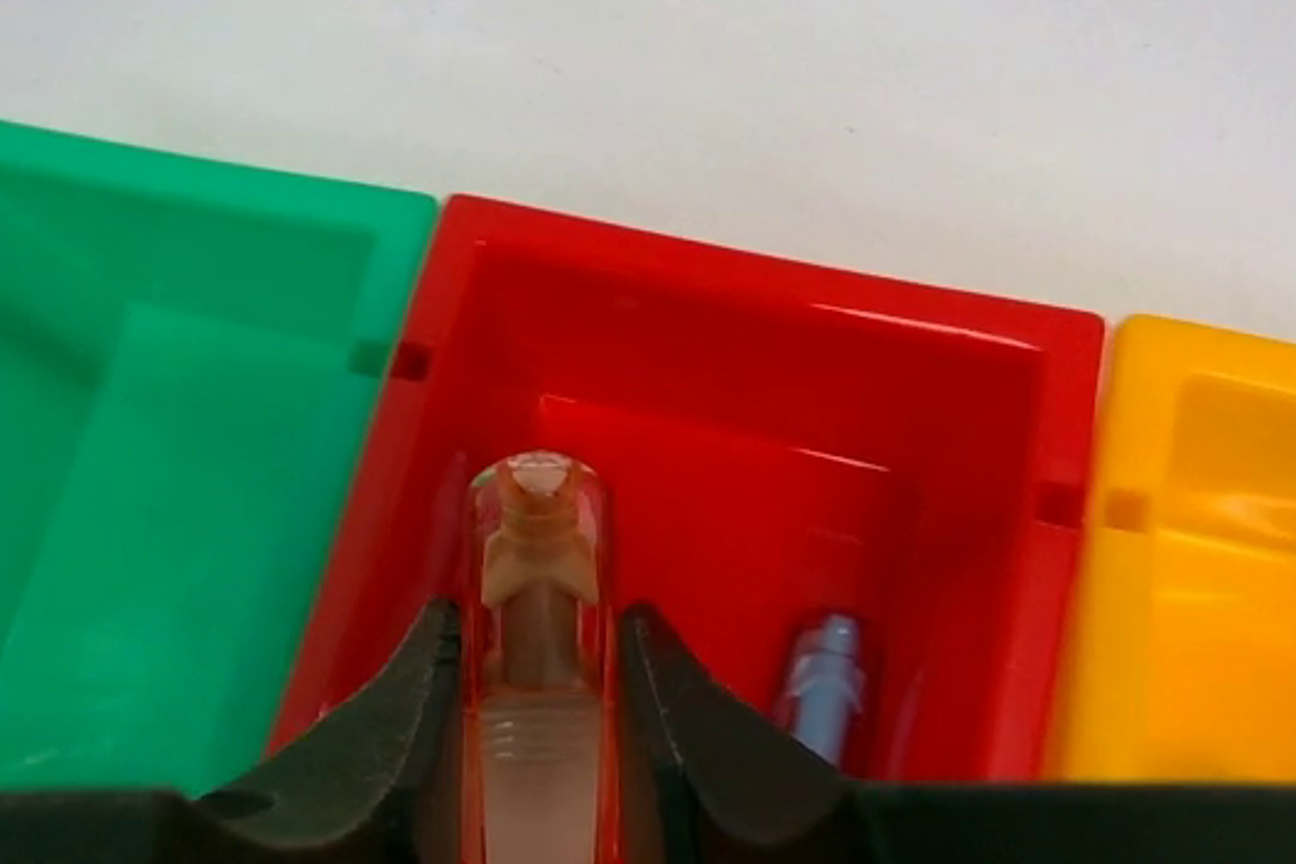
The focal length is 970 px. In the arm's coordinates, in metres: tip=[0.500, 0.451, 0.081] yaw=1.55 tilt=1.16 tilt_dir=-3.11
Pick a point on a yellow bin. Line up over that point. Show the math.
Yellow bin: pixel (1196, 663)
Where the gripper would land: (543, 624)
Gap right in the picture ≈ 0.133 m
Gap up in the picture ≈ 0.000 m
Picture right, in the arm's axes = (cos(yaw), sin(yaw)) = (cos(1.55), sin(1.55)) = (0.021, 1.000)
Picture up, in the arm's axes = (-sin(yaw), cos(yaw)) = (-1.000, 0.021)
Move = gap right · picture right + gap up · picture up = 0.133 · (0.021, 1.000) + 0.000 · (-1.000, 0.021) = (0.003, 0.133) m
Goal = tip + move = (0.500, 0.451) + (0.003, 0.133) = (0.503, 0.584) m
Length of the move = √(0.003² + 0.133²) = 0.133 m
Lined up to begin with (within 0.02 m)? 0.133 ≥ 0.02, so no
